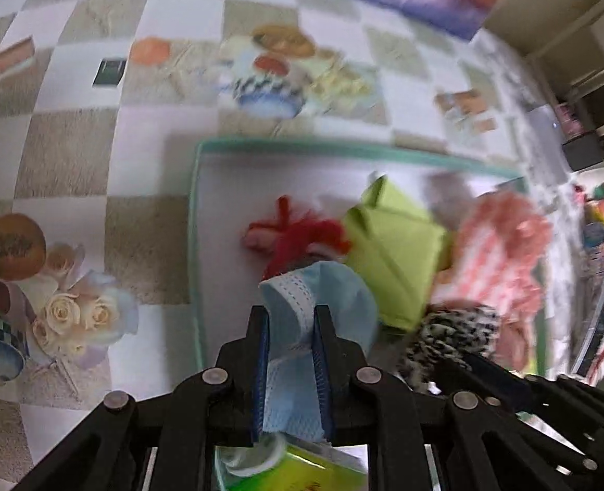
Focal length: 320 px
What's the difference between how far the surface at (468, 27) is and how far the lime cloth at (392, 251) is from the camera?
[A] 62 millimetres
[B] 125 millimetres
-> [B]
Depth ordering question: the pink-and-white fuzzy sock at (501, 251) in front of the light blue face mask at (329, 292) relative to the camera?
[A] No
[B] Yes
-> [A]
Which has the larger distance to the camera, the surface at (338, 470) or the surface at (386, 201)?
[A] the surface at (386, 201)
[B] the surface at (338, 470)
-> [A]
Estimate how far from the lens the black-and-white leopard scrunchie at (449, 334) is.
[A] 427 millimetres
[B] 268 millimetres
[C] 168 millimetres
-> [C]
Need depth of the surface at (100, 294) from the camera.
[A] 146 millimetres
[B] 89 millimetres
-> [A]
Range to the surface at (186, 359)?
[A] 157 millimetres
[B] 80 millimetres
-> [A]
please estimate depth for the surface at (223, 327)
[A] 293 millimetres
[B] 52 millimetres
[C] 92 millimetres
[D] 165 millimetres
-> [D]
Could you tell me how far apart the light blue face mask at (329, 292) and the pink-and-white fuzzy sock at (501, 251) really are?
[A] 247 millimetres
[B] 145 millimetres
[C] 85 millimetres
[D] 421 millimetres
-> [B]
